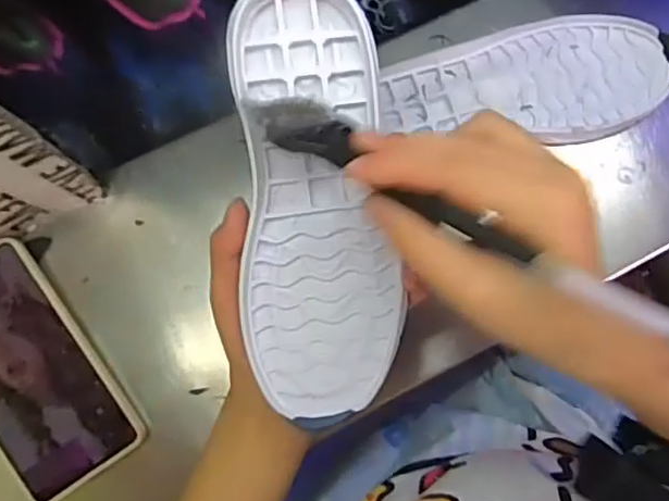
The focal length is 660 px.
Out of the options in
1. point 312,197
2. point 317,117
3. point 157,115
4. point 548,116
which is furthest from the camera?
point 157,115

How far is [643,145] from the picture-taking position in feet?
1.524

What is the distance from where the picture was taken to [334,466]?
1.858 feet

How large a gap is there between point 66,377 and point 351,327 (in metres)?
0.230

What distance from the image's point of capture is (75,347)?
0.485m

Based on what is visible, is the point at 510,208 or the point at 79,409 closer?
the point at 510,208

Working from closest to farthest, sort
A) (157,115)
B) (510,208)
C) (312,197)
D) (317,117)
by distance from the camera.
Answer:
(510,208) < (317,117) < (312,197) < (157,115)

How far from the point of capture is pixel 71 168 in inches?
18.39

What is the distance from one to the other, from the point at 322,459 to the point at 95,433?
181mm

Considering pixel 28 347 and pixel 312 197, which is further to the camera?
pixel 28 347

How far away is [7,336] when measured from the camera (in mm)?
492

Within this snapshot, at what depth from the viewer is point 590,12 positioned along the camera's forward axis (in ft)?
1.592

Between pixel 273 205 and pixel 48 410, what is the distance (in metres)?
0.244

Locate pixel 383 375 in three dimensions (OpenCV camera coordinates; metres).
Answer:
(0.028, 0.065, 0.351)

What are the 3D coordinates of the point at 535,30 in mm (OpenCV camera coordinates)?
(158, -172, 484)

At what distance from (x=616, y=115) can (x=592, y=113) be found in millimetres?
18

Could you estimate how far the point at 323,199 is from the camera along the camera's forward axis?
0.345 metres

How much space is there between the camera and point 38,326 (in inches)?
19.25

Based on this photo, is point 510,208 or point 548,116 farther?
point 548,116

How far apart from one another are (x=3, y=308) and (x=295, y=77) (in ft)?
0.928

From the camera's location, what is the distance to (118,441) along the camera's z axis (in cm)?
47.8

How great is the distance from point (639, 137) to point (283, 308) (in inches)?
11.91

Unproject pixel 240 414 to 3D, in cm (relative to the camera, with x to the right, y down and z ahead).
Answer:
(-4.8, 9.0, 38.6)
